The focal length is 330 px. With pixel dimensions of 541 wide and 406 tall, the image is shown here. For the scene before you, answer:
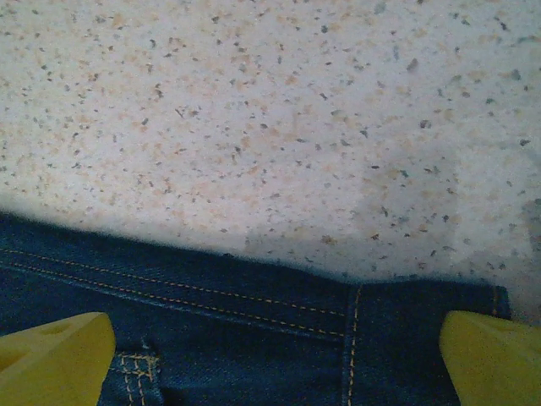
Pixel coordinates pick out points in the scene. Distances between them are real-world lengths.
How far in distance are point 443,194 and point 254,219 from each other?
0.064m

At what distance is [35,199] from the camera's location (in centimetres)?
16.7

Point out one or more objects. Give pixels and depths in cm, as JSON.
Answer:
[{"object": "waistband", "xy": [406, 330], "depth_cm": 10.0}]

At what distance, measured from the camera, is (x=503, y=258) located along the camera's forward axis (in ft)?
0.315

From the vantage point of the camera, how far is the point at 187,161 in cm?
13.3

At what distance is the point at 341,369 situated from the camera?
0.348ft

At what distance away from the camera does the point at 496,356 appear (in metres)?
0.072

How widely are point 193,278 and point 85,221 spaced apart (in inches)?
2.57

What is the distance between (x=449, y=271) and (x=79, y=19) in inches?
7.14

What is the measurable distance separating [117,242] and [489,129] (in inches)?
5.81

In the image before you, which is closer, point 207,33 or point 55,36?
point 207,33

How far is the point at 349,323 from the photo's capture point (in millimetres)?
107

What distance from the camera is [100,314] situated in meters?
0.089

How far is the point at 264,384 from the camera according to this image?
12.0 cm

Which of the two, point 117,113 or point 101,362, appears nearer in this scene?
point 101,362

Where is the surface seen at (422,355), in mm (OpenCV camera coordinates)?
(45, 45, 98)

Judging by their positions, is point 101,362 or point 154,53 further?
point 154,53

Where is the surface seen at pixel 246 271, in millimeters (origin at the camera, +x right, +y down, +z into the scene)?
(-10, 24, 125)
